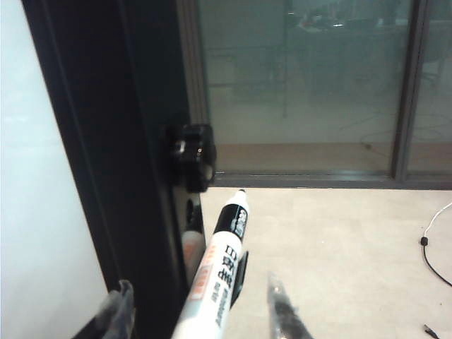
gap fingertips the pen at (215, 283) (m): 0.018
